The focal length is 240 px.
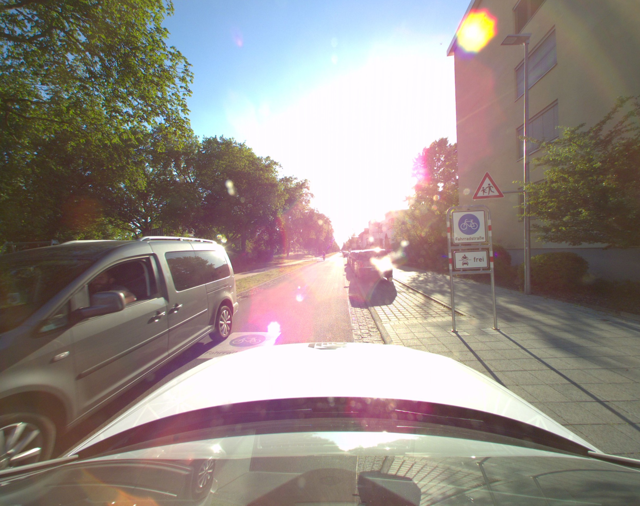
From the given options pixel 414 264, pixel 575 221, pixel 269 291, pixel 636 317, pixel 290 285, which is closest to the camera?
pixel 636 317

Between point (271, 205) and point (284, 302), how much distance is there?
16175 millimetres

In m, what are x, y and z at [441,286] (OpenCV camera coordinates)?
(4.40, 1.29, 9.01)

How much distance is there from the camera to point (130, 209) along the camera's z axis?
2480 centimetres

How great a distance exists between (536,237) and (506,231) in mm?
6265

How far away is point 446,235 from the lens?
4.43 m

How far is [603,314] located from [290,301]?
7213 mm

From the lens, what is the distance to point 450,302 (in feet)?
21.3

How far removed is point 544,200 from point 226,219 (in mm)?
20699

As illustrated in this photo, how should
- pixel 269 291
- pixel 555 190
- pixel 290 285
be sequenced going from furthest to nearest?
1. pixel 290 285
2. pixel 269 291
3. pixel 555 190

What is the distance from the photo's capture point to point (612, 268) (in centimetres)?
726

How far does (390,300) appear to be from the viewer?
7498 millimetres

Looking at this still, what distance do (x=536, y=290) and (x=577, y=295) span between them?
3.53 feet

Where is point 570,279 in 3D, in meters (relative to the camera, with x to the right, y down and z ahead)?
(6.44, 0.73, 6.28)

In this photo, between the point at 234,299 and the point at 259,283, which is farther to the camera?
the point at 259,283

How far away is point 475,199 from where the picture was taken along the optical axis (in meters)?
6.60

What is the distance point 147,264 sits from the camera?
9.53ft

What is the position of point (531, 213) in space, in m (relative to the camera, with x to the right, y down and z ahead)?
(5.38, -0.97, 6.24)

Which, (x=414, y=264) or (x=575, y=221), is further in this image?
(x=414, y=264)

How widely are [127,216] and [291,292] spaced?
2476cm

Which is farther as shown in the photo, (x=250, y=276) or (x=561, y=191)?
(x=250, y=276)

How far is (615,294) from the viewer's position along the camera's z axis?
5.69 metres

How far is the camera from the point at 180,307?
3133mm
